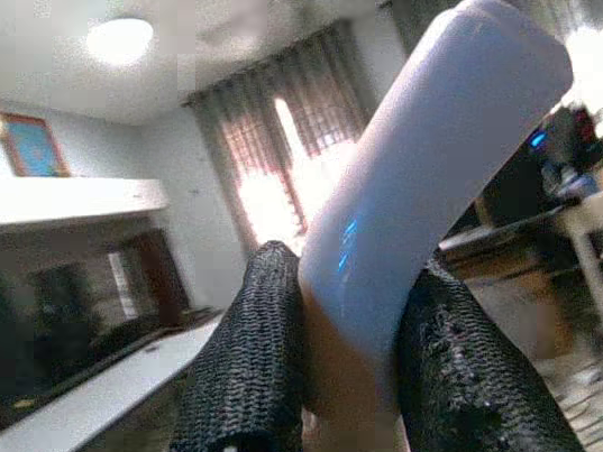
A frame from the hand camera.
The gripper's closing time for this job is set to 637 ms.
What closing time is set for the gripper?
637 ms
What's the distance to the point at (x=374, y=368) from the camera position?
Approx. 0.076 m.
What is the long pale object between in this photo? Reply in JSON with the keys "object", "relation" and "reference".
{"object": "long pale object", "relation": "between", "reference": "two dark textured gripper fingers"}
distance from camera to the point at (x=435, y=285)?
Approx. 0.076 m.
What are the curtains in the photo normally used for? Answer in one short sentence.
They are used to cover a window and block light or give privacy.
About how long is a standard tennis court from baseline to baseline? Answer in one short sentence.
A standard tennis court is about 23.77 metres long.
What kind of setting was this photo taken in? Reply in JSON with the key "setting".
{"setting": "indoor room"}
